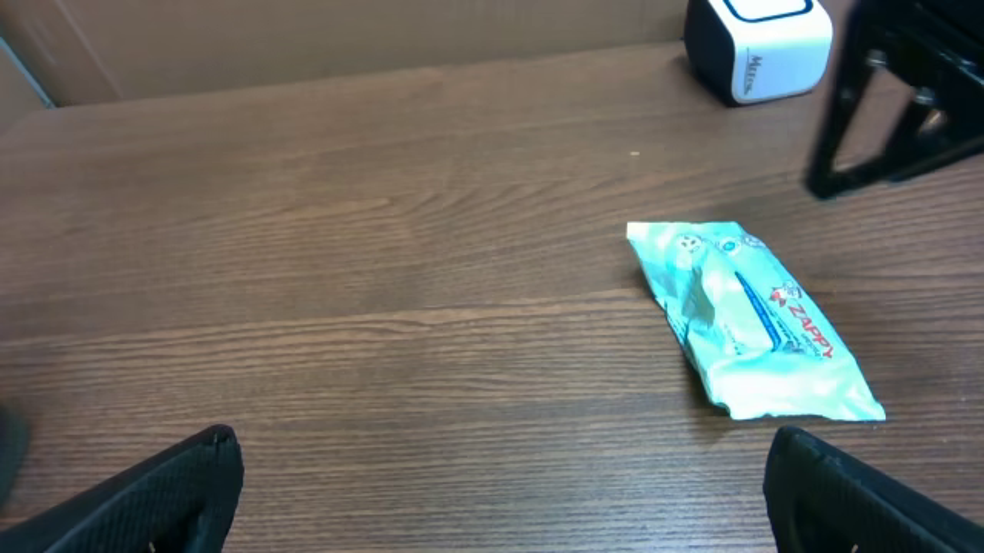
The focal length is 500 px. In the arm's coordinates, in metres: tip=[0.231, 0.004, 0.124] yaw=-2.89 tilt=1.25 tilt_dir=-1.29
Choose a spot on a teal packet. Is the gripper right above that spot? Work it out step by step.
Teal packet: at (771, 358)
Going straight down, the gripper lands: below the picture
Error right in the picture ≈ 0.123 m
Error up in the picture ≈ 0.096 m
Picture right, in the arm's axes = (cos(yaw), sin(yaw)) = (cos(-2.89), sin(-2.89)) = (-0.969, -0.249)
Picture up, in the arm's axes = (-sin(yaw), cos(yaw)) = (0.249, -0.969)
Move = error right × picture right + error up × picture up = 0.123 × (-0.969, -0.249) + 0.096 × (0.249, -0.969) = (-0.095, -0.124) m
Goal = tip + move = (0.231, 0.004) + (-0.095, -0.124) = (0.136, -0.120) m
Length of the move = √((-0.095)² + (-0.124)²) = 0.156 m
Lined up (within 0.02 m)? 0.156 ≥ 0.02, so no
